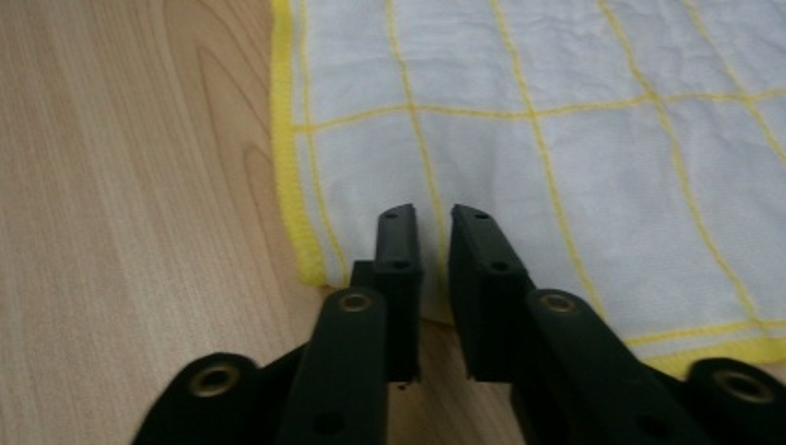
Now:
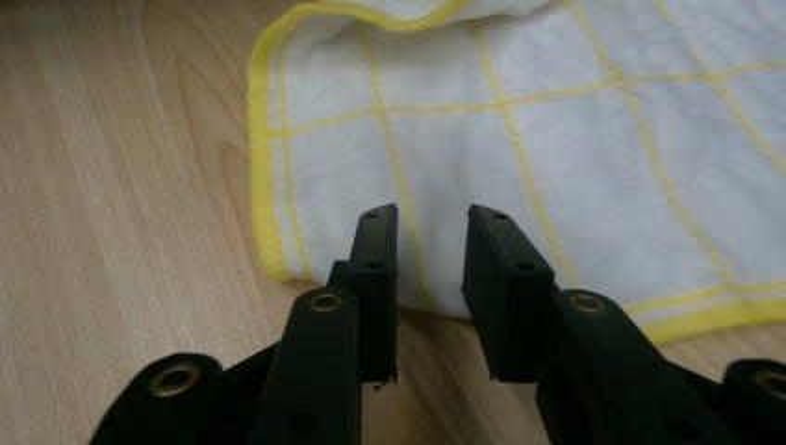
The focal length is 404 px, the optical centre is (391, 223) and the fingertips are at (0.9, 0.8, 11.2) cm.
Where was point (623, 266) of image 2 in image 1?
[648, 292]
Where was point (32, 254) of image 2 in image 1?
[45, 252]
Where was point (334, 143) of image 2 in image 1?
[362, 141]
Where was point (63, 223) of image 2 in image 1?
[79, 220]
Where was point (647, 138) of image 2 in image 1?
[678, 160]
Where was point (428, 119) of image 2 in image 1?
[458, 121]
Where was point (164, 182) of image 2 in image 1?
[184, 182]
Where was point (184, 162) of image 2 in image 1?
[205, 161]
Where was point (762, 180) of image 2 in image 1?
out of view
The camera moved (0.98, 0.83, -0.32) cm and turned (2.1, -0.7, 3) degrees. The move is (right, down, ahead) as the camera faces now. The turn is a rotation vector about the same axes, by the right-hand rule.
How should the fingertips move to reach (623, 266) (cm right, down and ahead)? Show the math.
Same point in image 1: (648, 292)
Lens distortion: small
Corrected for the turn = (648, 292) rotated by (-2.1, 0.7, -3) degrees = (660, 294)
Parallax in x = 660 - 623 = 37 px
Pixels from centre = 660 - 391 = 269 px
Depth = (focal length * move right - pixels from centre * move ahead) / parallax = (404 * 0.98 - 269 * (-0.32)) / 37 = (395.92 - (-86.08)) / 37 = 482 / 37 = 13.0 cm
Right of the camera = (x - centre x) * depth / focal length = (623 - 391) * 13.0 / 404 = 7.5 cm
Down from the camera = (y - centre y) * depth / focal length = (266 - 223) * 13.0 / 404 = 1.4 cm
From the fingertips = (right, down, depth) - fingertips = (7.5, 1.4, 13.0) - (0.9, 0.8, 11.2) = (6.6, 0.6, 1.8) cm
Would the fingertips close on that exact spot? no
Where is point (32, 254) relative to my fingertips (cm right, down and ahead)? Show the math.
Same point in image 1: (45, 252)
Lens distortion: small
Corrected for the turn = (45, 252) rotated by (-2.1, 0.7, -3) degrees = (54, 284)
Parallax in y = 284 - 254 = 30 px
Pixels from centre = 284 - 223 = 61 px
Depth = (focal length * move down - pixels from centre * move ahead) / parallax = (404 * 0.83 - 61 * (-0.32)) / 30 = (335.32 - (-19.52)) / 30 = 354.84 / 30 = 11.8 cm
Right of the camera = (x - centre x) * depth / focal length = (32 - 391) * 11.8 / 404 = -10.5 cm
Down from the camera = (y - centre y) * depth / focal length = (254 - 223) * 11.8 / 404 = 0.9 cm
From the fingertips = (right, down, depth) - fingertips = (-10.5, 0.9, 11.8) - (0.9, 0.8, 11.2) = (-11.4, 0.1, 0.6) cm
Would the fingertips close on that exact spot? no
